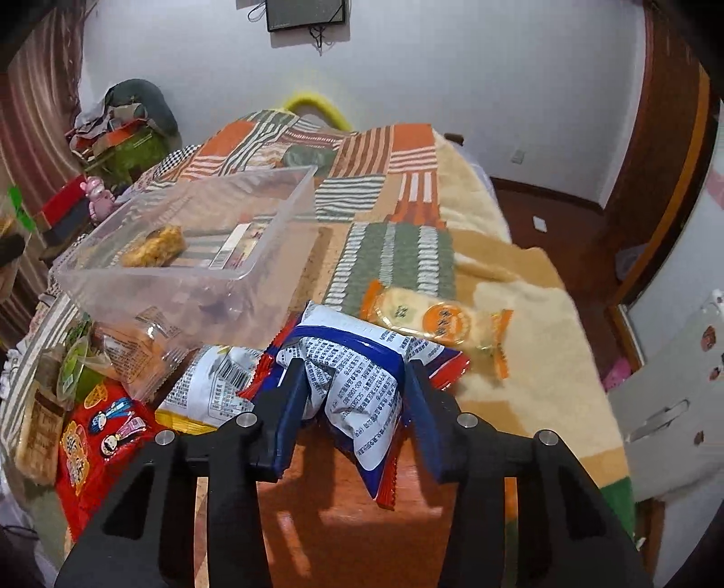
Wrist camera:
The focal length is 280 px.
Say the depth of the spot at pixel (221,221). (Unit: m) Roughly 0.289 m from the viewpoint.
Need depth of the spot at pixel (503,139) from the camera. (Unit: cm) That's 128.0 cm.
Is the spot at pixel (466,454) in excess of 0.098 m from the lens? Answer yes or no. no
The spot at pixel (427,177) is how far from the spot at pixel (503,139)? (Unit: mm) Close to 1318 mm.
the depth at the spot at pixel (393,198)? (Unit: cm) I'd say 43.7 cm.
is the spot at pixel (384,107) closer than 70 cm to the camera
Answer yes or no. no
